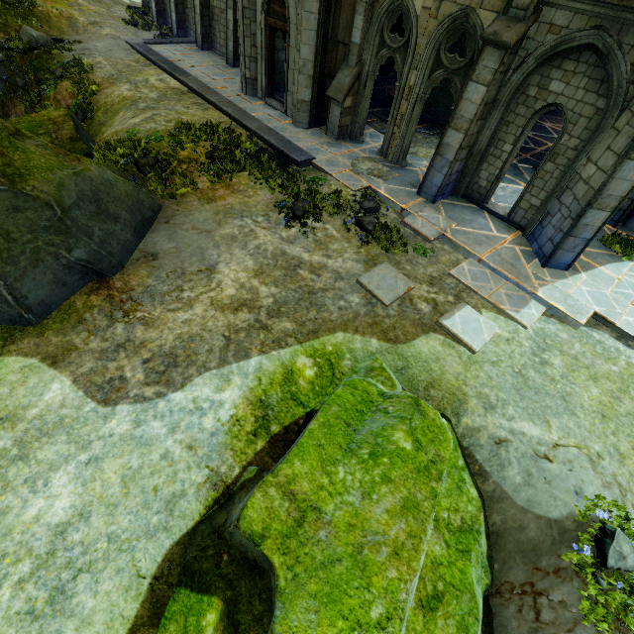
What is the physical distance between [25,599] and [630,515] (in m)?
8.65

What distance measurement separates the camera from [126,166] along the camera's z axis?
939 cm

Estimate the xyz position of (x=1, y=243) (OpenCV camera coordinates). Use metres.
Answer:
(-5.51, -1.29, 5.54)

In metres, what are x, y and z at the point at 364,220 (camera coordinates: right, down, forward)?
(1.33, -2.72, 8.93)

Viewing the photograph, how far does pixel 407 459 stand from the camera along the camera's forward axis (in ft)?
13.1

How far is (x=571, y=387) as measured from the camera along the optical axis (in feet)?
20.9

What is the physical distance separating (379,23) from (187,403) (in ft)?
40.1

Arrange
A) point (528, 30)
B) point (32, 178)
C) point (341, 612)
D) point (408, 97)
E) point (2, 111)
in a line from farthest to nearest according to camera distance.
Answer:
point (2, 111) > point (408, 97) > point (528, 30) > point (32, 178) > point (341, 612)

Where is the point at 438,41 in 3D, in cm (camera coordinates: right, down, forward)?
(339, -770, 885)

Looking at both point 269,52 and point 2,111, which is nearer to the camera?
point 269,52

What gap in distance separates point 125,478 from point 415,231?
28.4 feet

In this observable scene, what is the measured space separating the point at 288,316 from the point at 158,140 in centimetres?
793

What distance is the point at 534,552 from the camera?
5.12 metres

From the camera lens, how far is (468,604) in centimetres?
416

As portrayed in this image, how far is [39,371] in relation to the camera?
5500 millimetres

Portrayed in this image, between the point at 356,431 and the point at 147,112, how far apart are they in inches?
523

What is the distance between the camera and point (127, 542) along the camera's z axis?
4176 millimetres

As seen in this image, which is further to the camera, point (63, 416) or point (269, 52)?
point (269, 52)

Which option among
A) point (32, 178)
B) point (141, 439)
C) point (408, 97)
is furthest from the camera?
point (408, 97)

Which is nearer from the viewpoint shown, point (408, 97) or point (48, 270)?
point (48, 270)

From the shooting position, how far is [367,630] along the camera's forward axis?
280cm

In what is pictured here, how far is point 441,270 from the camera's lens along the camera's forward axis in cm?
821

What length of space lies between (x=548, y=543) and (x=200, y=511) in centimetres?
545
